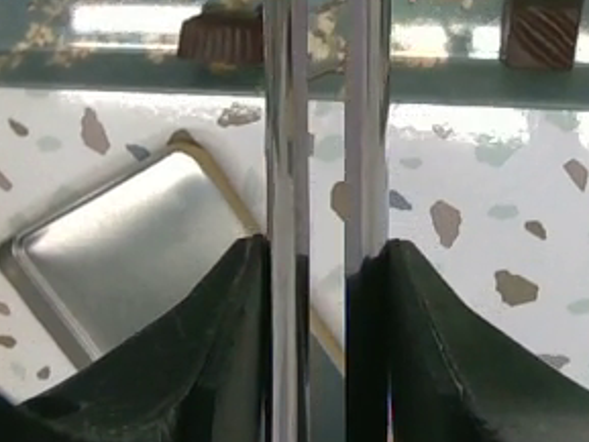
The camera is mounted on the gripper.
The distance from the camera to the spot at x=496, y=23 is 27.7 cm.
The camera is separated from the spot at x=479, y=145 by 30.4 cm.
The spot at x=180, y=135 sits 33.3 cm from the camera.
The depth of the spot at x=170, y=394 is 7.9 cm.
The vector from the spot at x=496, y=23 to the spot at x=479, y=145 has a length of 4.9 cm.
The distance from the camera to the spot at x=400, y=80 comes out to 28.7 cm.
